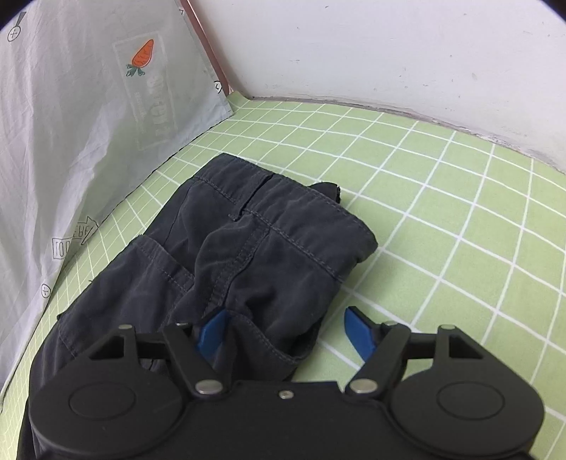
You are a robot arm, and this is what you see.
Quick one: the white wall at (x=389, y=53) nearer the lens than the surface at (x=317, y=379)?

no

